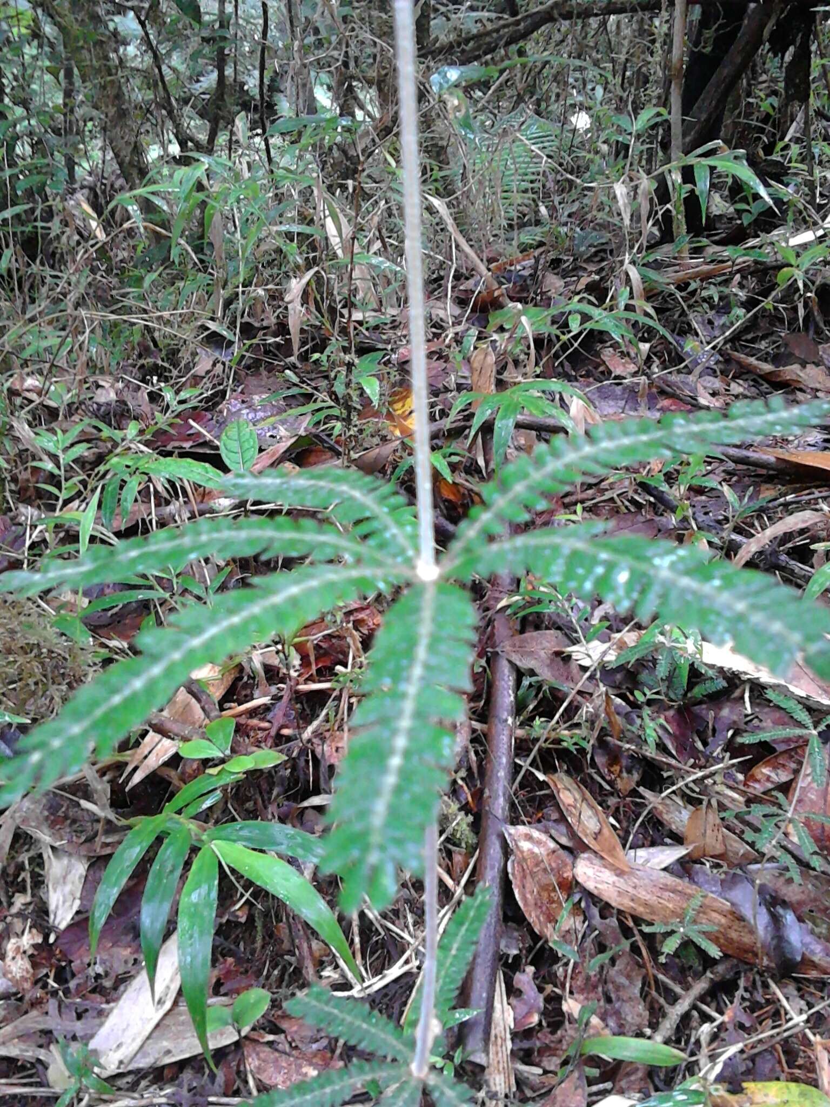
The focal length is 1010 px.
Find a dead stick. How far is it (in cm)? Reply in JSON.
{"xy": [493, 818], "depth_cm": 63.2}
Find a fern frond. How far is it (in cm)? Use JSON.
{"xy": [400, 743], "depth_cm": 31.7}
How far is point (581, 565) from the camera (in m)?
0.362
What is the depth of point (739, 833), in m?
0.650
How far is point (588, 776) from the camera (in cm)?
68.2
